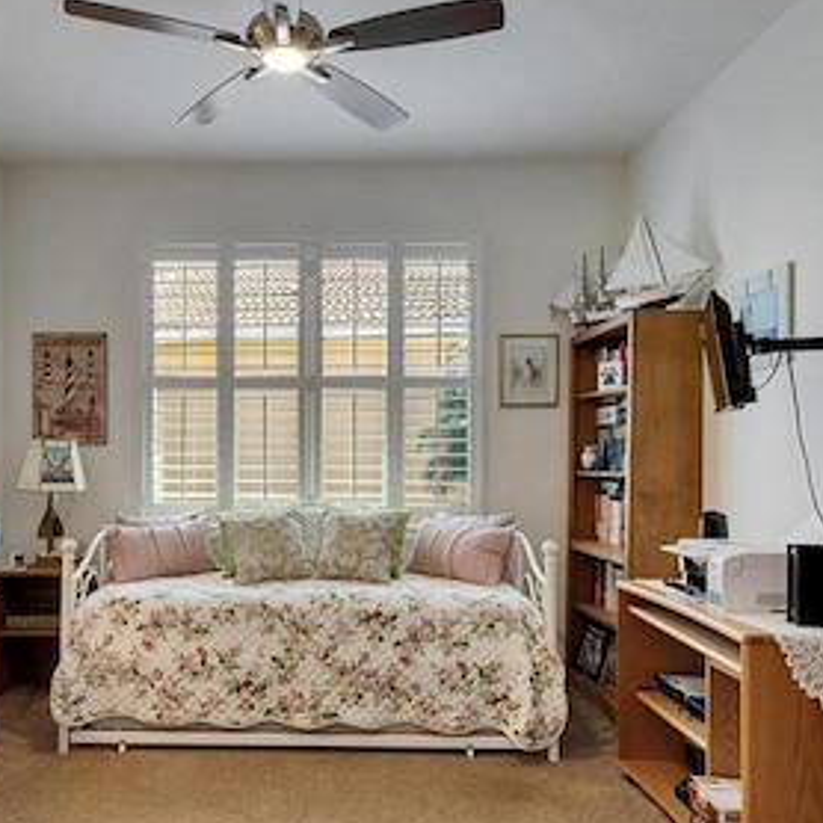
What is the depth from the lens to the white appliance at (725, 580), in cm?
257.2
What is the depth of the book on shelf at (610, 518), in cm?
431.6
